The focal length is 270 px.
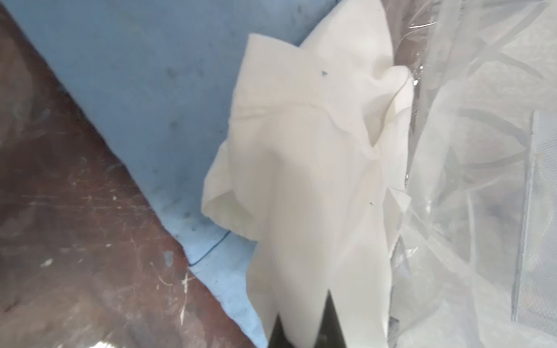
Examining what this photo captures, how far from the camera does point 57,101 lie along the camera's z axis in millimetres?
108

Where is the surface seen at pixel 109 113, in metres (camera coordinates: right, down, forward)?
(-0.067, -0.023, 0.116)

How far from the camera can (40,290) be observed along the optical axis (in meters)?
0.116

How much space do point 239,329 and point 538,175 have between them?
0.535 metres

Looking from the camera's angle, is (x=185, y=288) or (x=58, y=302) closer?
(x=58, y=302)

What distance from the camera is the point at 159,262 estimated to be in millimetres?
150

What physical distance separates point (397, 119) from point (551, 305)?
522mm

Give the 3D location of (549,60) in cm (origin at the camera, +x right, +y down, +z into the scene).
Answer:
(57.2, -22.5, 49.5)

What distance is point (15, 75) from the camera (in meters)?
0.098

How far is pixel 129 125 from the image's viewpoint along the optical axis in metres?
0.122

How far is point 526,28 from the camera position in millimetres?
518

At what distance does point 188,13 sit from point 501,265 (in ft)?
2.270

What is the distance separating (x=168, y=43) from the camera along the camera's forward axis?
11.8cm

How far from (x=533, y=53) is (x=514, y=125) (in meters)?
0.155

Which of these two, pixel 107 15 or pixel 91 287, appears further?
pixel 91 287

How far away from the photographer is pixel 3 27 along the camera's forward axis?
0.094 m

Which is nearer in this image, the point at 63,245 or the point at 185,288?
the point at 63,245
